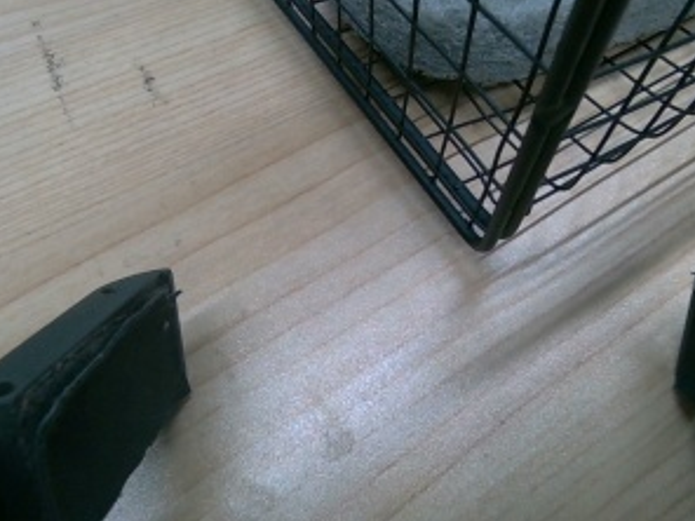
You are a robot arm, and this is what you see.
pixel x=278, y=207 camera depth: 4.6 inches
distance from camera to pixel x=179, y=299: 4.2 inches
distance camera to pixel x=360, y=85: 5.1 inches
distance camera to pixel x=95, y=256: 4.5 inches
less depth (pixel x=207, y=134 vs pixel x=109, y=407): pixel x=109, y=407
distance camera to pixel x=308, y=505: 3.5 inches
